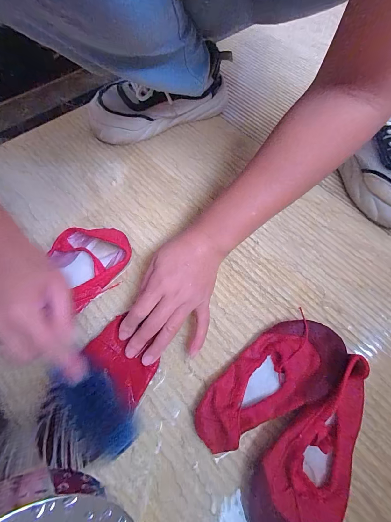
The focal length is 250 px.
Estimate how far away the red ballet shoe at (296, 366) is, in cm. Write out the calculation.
Edge pixels: (194, 424), (340, 337)
Physical span parallel to the image plane ≈ 17.6 cm
Apparent span = √((340 − 194)² + (424 − 337)²) = 170 px
Depth = focal length × physical span ÷ apparent span = 250 × 17.6 ÷ 170 = 25.9 cm
